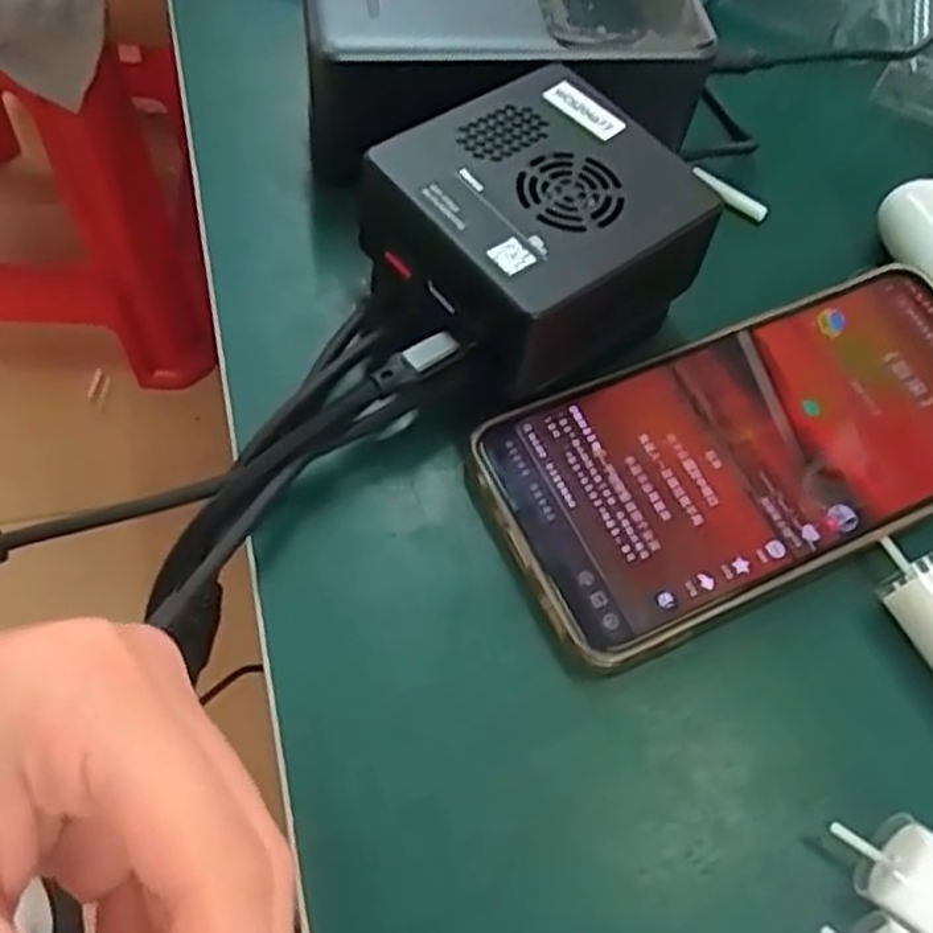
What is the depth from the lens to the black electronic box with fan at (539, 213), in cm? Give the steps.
Edges: (413, 127), (639, 336)
Real size across the view ≈ 9.0 cm
Size in pixels = √((639 − 413)² + (336 − 127)²) = 308 px
Focal length ≈ 890 px
Depth = focal length × real size ÷ size in pixels = 890 × 9.0 ÷ 308 = 26.0 cm
